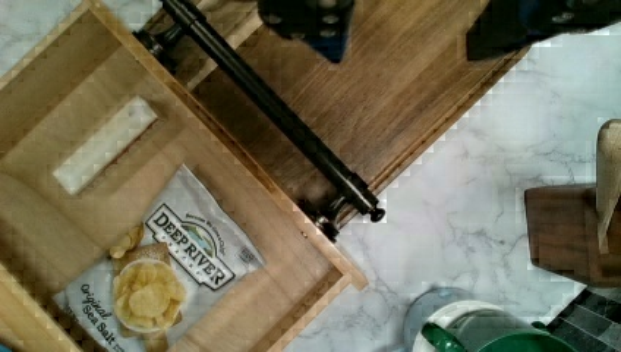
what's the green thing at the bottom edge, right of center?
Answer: it looks like a green cup or container, only partly in view.
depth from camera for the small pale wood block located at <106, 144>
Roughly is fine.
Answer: 45cm
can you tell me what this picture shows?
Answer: an open wooden drawer with a black bar handle holds a bag of deep river chips and a pale block, with a marble-look surface and a few other items around it.
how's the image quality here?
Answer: a bit soft and blocky, but well lit
